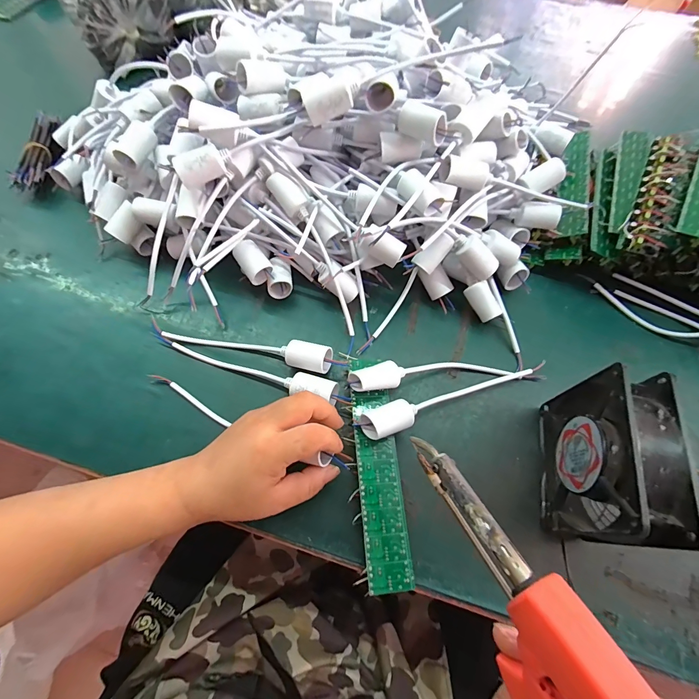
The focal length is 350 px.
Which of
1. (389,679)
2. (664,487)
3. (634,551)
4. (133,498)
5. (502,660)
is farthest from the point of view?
(389,679)

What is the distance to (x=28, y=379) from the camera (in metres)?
0.365

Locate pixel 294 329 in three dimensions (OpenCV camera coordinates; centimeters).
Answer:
(-6.3, -2.3, 40.1)

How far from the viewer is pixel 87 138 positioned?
0.451 meters

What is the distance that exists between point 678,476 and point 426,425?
18.8 centimetres

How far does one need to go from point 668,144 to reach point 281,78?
475 mm

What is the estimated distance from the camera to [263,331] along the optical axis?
1.309 feet

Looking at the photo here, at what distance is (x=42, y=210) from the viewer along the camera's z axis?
1.542 feet

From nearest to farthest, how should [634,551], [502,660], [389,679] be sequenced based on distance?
[502,660] → [634,551] → [389,679]

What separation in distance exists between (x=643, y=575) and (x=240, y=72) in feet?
1.957

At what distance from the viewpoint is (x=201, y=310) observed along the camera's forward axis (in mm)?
410

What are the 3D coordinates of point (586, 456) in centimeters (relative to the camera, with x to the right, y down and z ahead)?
(18.8, 8.5, 27.9)

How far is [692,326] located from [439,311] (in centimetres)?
29.4

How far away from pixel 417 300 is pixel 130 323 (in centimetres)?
32.9

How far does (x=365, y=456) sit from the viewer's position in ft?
1.065

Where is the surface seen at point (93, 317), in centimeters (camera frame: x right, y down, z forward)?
(-29.0, -3.7, 39.8)

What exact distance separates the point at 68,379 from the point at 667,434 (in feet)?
1.725

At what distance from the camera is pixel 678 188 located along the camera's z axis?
1.349 feet

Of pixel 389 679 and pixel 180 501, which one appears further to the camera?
pixel 389 679

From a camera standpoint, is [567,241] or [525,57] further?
[525,57]

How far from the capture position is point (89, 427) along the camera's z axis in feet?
1.112

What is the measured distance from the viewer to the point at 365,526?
29.9 cm

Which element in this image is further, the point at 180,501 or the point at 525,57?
the point at 525,57
